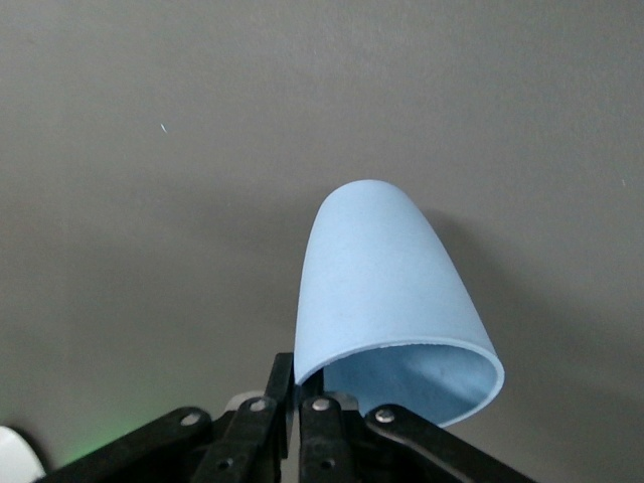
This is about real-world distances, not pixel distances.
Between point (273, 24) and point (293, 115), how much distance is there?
64 mm

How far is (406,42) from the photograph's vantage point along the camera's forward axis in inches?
9.56

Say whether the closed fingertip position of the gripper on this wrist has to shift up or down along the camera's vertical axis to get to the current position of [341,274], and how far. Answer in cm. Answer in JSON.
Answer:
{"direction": "up", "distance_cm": 5.2}

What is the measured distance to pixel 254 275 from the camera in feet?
1.075

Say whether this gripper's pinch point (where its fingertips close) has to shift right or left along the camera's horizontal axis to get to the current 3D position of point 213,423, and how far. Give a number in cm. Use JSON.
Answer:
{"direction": "left", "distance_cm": 2.4}

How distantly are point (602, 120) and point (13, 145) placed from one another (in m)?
0.538

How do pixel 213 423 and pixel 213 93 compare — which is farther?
pixel 213 93

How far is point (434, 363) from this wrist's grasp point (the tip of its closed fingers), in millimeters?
59

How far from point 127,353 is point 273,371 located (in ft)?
1.120

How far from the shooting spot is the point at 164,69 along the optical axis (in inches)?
12.66

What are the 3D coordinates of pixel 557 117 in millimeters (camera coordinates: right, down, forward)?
(132, -73, 219)

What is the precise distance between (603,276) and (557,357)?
5.8cm

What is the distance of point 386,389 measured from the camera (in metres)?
0.175

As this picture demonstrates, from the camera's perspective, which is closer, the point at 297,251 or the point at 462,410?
the point at 462,410

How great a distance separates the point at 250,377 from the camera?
353 mm

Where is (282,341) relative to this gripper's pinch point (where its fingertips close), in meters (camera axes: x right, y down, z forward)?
(-0.026, 0.019, 0.165)

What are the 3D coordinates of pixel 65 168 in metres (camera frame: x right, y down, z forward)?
(-0.266, -0.079, 0.397)

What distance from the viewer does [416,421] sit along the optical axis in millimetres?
109

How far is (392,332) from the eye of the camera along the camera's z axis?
0.391ft

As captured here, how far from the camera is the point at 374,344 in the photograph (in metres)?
0.118

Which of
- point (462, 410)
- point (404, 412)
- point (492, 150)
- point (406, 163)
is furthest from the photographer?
point (406, 163)

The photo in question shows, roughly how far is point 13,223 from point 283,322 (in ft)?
1.206

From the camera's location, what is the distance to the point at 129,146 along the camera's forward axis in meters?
0.355

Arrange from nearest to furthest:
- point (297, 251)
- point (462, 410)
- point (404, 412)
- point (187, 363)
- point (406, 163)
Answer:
point (404, 412) → point (462, 410) → point (406, 163) → point (297, 251) → point (187, 363)

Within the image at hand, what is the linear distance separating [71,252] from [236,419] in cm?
39.9

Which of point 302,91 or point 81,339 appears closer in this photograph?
point 302,91

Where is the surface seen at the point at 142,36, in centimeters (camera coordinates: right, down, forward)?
(-15.3, -17.5, 32.4)
